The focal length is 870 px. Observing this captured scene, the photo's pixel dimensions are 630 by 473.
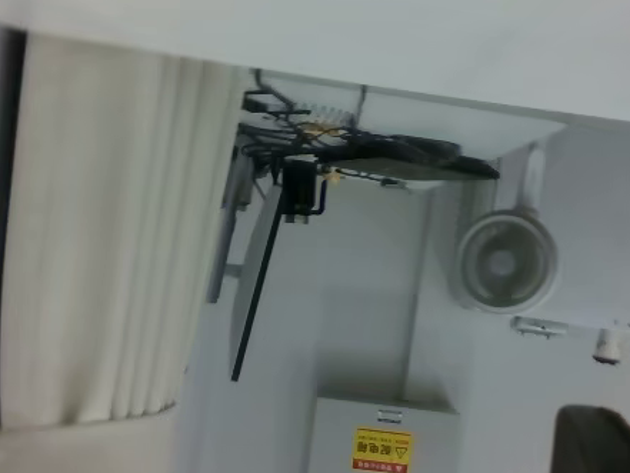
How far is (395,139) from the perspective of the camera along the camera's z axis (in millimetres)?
1514

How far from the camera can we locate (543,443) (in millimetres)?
2931

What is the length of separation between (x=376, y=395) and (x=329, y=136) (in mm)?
1565

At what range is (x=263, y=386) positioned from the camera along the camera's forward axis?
2.902 metres

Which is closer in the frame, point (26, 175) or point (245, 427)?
point (26, 175)

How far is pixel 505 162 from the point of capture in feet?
8.509

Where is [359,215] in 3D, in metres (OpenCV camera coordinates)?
(0.147, -0.071, 2.875)

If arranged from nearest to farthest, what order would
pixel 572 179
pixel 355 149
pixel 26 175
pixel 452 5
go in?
pixel 452 5
pixel 26 175
pixel 355 149
pixel 572 179

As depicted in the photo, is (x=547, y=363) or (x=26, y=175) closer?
(x=26, y=175)

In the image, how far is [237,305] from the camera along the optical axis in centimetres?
168.0

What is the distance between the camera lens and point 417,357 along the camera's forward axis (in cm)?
291.6

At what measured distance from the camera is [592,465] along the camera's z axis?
104 millimetres

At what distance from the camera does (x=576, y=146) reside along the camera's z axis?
265.0cm

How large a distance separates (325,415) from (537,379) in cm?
72.2

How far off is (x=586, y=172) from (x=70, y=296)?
7.263 ft

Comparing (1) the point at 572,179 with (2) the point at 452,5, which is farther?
(1) the point at 572,179

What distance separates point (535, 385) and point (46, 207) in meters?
2.484

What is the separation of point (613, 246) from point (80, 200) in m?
2.266

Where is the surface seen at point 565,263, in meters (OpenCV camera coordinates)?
(0.763, 0.083, 2.669)

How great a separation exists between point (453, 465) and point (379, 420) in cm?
29.1

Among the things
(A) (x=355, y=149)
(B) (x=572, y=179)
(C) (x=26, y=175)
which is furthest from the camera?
(B) (x=572, y=179)

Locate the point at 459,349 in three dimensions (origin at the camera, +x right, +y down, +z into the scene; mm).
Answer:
(483, 379, 2919)

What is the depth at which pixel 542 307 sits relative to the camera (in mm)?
2669
